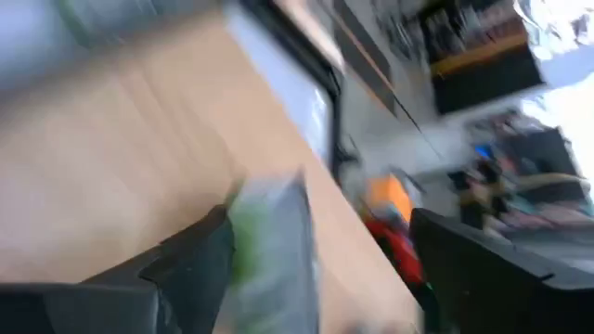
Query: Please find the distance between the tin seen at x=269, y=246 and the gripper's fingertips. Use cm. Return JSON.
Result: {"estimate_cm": 2.7}
